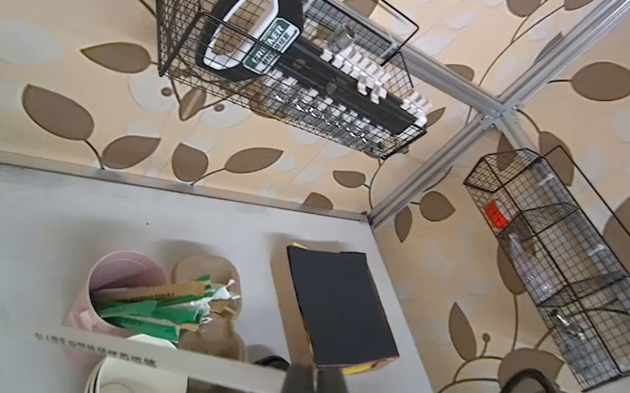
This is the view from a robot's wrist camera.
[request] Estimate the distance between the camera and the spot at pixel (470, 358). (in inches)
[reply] 35.7
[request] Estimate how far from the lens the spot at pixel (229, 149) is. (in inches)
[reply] 30.3
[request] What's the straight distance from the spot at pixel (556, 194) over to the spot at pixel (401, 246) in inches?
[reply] 15.8
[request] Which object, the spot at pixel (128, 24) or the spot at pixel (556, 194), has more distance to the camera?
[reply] spot at pixel (556, 194)
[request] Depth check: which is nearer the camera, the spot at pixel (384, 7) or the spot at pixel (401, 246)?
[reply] spot at pixel (384, 7)
